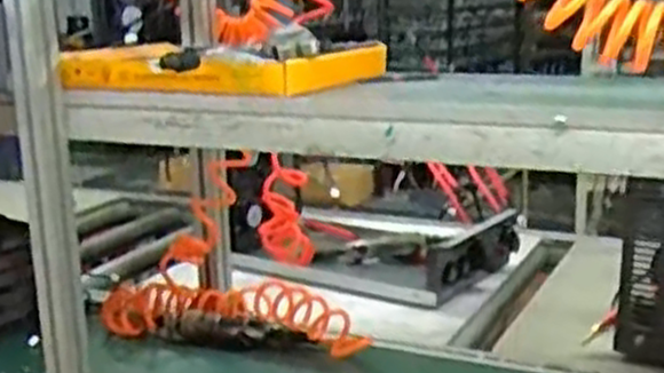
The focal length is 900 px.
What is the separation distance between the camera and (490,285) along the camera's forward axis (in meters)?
1.591

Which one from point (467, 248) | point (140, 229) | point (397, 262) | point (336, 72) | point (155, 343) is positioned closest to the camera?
point (336, 72)

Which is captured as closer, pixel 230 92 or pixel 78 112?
pixel 230 92

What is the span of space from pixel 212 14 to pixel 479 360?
64.8 centimetres

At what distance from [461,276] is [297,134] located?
2.091ft

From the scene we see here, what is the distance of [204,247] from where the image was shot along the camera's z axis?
4.661ft

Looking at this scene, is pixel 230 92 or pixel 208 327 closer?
pixel 230 92

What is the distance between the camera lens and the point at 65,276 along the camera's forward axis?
1128 millimetres

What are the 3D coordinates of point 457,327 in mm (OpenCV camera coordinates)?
(203, 229, 1461)

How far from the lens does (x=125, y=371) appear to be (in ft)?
4.474

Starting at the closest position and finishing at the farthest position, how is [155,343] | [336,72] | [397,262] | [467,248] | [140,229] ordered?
1. [336,72]
2. [155,343]
3. [467,248]
4. [397,262]
5. [140,229]

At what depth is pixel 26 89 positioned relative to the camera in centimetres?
106.8

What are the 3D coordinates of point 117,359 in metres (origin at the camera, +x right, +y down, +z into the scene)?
(-0.330, 0.266, 1.378)

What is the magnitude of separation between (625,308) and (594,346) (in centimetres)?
6.8

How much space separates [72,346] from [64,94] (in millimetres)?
326

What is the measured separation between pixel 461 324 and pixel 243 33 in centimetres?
58.1

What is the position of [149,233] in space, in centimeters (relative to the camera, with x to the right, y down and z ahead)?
(-43.6, 11.3, 215.0)

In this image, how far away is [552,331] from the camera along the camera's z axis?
135.9 cm

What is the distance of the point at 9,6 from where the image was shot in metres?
1.042

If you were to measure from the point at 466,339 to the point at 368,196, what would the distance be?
84.5cm

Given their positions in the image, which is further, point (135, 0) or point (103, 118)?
point (135, 0)

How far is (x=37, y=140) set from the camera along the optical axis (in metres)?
1.087

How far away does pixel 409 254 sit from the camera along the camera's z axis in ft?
5.615
